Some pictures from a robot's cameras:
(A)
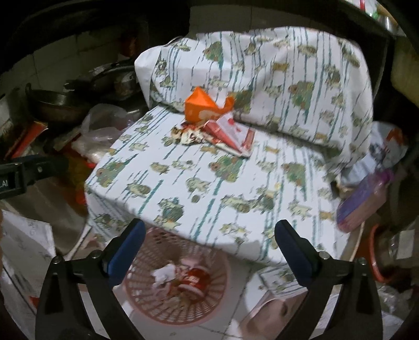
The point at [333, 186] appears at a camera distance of 46.9 cm.
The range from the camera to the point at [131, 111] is 55.9 cm.
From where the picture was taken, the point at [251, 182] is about 30.7 cm away.
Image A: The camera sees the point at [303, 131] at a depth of 35.4 cm.
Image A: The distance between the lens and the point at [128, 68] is 37.6 cm.
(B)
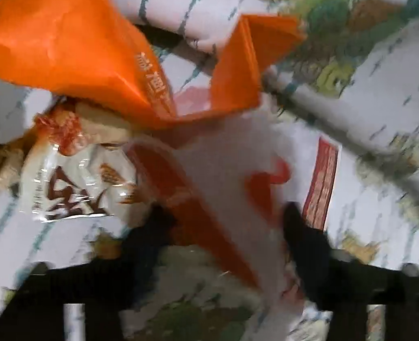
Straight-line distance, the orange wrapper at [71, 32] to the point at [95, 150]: 8.5 cm.
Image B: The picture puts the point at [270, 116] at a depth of 17.3 cm.
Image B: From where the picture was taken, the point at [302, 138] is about 17.3 cm away.
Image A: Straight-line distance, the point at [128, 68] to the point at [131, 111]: 20.9 cm.
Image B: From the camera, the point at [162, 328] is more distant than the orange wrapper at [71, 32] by 6.8 cm.
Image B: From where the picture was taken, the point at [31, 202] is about 11.6 cm away.
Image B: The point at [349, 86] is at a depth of 11.2 cm.
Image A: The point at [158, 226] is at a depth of 24.1 cm.
